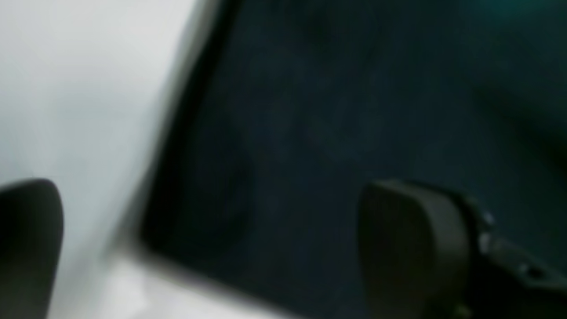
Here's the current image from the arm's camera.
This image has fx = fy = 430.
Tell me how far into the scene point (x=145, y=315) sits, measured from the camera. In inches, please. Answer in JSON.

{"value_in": 4}

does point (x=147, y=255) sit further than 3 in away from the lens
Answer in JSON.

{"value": true}

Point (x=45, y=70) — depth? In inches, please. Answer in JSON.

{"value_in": 4}

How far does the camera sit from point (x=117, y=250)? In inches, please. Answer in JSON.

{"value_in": 4}

